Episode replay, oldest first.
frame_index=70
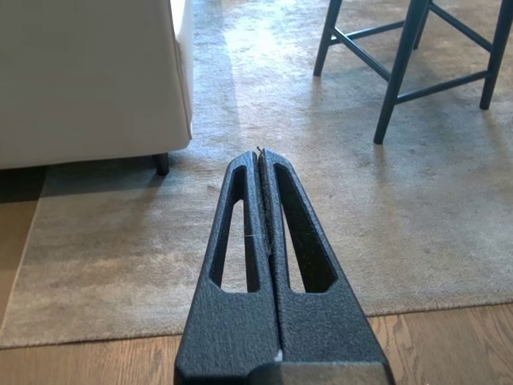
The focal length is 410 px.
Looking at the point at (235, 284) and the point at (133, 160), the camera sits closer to the point at (235, 284).
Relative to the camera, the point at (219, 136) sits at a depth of 1.21 m.
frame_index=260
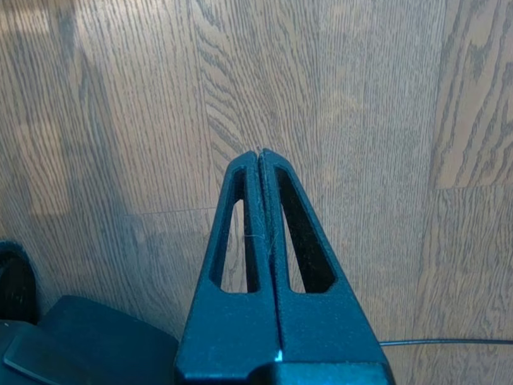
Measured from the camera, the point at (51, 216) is 0.51 m away.
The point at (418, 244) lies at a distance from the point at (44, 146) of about 0.48 m.
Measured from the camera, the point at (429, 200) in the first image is 1.06 m away.
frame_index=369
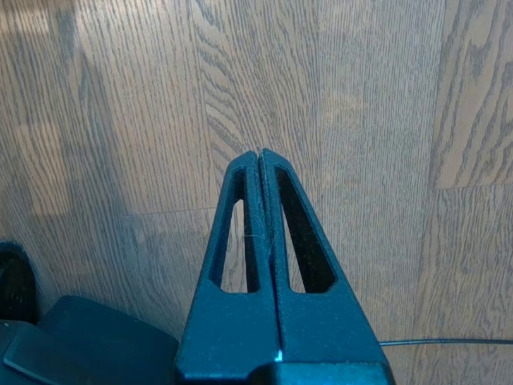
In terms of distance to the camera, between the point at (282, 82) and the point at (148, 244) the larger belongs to the point at (148, 244).
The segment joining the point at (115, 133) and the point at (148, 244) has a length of 0.15 m.
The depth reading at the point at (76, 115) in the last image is 0.45 m.
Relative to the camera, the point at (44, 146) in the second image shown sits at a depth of 0.47 m.
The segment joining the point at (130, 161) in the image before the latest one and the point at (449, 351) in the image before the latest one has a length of 0.52 m.
